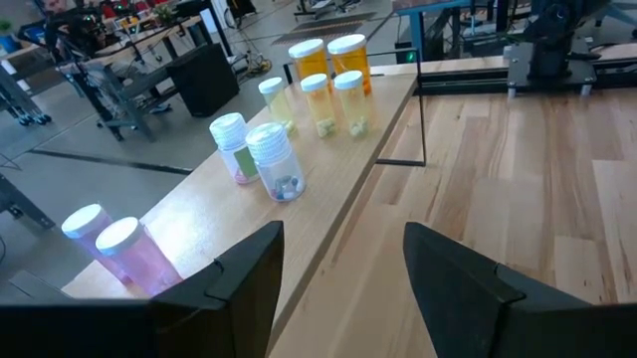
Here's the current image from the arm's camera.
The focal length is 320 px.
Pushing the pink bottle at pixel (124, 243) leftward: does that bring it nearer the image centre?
No
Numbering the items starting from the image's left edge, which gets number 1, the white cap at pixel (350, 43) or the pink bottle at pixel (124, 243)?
The pink bottle
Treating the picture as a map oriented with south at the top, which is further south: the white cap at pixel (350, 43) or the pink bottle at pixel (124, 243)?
The white cap
